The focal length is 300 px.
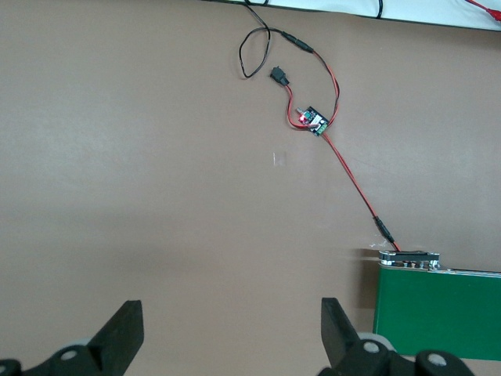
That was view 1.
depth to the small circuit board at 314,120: 56.8cm.
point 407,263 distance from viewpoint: 53.5cm.
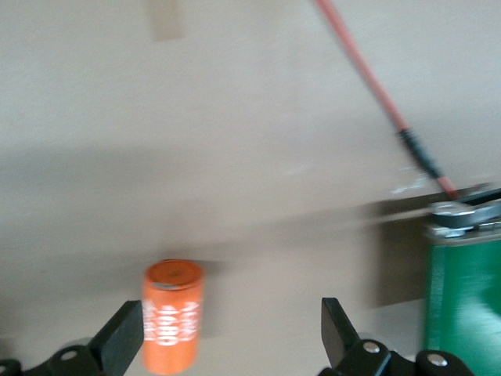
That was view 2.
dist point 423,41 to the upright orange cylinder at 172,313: 30.4cm.
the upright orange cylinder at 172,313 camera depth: 23.1cm.
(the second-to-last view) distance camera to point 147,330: 58.4cm.
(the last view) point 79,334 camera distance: 26.5cm.
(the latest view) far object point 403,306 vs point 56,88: Point 403,306.
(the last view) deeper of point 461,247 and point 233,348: Point 233,348.
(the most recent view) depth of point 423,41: 25.6cm.
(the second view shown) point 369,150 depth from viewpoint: 27.2cm.
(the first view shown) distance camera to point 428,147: 58.7cm.
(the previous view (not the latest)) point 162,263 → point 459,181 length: 60.1cm.
